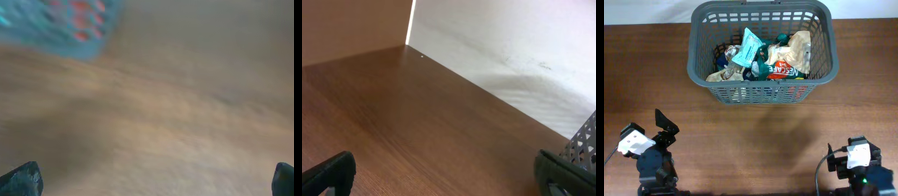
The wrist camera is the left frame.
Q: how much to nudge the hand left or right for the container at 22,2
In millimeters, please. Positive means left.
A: 145
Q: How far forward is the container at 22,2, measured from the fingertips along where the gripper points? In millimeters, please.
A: 191
